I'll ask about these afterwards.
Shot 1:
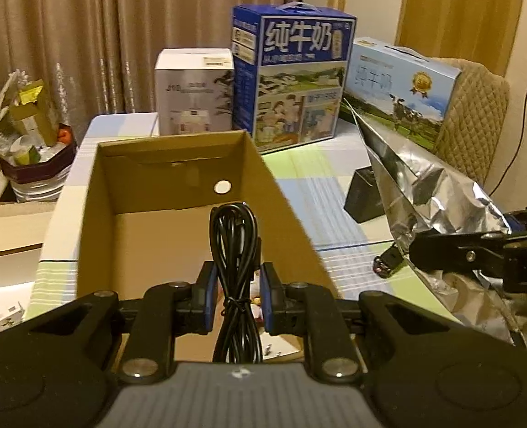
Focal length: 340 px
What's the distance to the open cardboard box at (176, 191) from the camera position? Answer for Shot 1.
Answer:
approximately 19.8in
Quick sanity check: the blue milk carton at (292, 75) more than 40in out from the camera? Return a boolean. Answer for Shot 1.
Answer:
false
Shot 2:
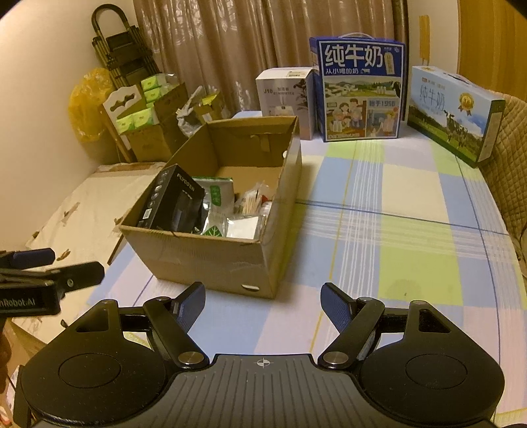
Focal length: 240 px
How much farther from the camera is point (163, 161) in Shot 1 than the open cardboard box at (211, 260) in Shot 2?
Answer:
6.4in
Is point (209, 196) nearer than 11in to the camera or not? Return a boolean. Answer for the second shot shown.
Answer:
false
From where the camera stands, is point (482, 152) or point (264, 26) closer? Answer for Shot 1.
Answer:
point (264, 26)
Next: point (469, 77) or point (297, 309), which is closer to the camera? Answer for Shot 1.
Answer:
point (297, 309)
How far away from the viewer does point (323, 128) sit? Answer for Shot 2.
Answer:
approximately 23.5in
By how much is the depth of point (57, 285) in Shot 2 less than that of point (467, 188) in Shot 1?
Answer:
1.6in
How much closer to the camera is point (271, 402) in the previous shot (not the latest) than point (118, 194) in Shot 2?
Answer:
43.8in
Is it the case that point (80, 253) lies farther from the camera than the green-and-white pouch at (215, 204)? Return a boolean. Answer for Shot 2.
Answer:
true
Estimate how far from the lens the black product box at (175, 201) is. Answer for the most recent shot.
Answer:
approximately 14.4in
